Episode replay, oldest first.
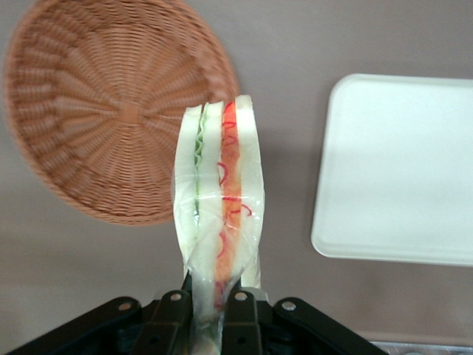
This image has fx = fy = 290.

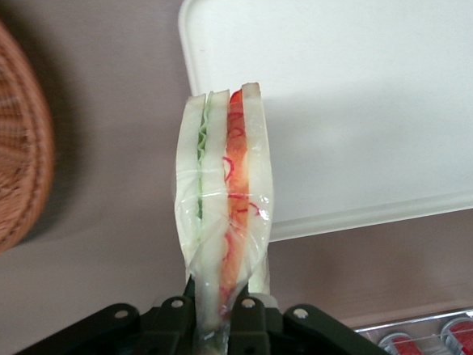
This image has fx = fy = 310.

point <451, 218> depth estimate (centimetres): 37
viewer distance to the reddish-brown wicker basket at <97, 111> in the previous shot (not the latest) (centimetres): 39
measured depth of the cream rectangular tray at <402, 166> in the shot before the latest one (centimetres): 41
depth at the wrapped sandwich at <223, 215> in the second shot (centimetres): 14
